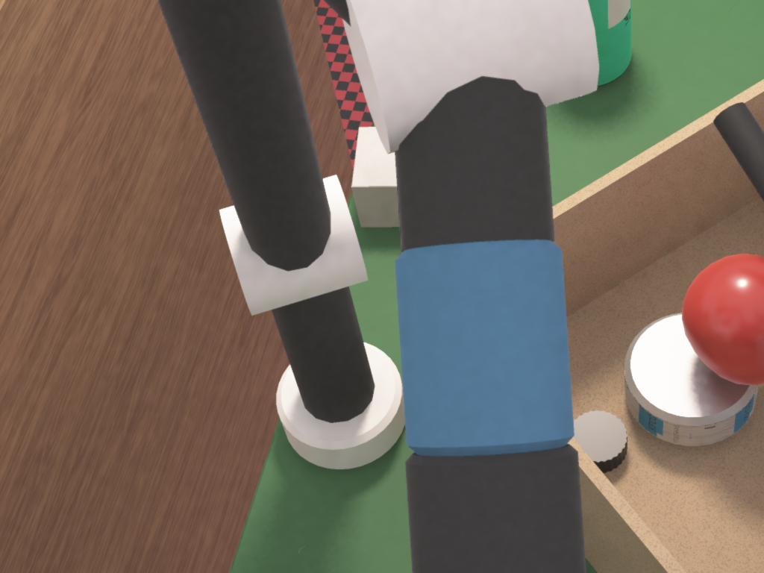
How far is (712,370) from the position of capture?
966mm

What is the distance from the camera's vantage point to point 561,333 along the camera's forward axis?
0.489 m

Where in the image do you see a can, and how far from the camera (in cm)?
[681, 389], 99.4 cm

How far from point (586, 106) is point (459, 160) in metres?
0.722

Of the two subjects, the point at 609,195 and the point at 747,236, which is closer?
the point at 609,195

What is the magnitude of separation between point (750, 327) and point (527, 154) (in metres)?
0.480

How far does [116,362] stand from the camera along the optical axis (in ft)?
4.578

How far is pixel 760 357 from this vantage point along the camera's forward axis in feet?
3.065

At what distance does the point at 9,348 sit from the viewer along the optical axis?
119.5 centimetres

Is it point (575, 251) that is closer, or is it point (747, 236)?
point (575, 251)

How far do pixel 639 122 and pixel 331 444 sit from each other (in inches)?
13.92

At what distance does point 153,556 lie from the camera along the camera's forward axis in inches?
60.75

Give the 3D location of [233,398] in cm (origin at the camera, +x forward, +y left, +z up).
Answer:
(171.5, 16.1, -12.2)

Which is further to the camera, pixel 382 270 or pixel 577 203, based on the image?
pixel 382 270

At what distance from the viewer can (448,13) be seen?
47.4 centimetres

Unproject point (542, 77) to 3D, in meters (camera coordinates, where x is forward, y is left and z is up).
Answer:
(0.486, -0.050, 0.065)

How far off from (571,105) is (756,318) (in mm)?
312

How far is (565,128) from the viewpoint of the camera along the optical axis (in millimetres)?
1175
